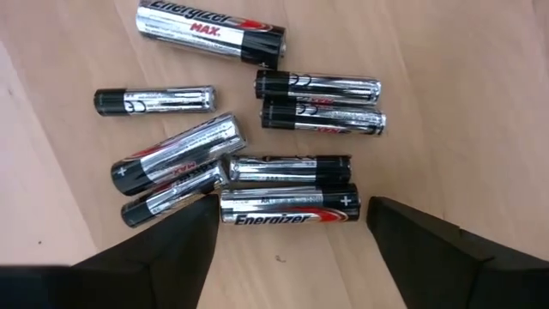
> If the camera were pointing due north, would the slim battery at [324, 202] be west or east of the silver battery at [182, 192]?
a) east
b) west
a) east
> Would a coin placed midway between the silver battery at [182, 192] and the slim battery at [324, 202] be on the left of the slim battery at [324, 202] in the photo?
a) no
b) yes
b) yes
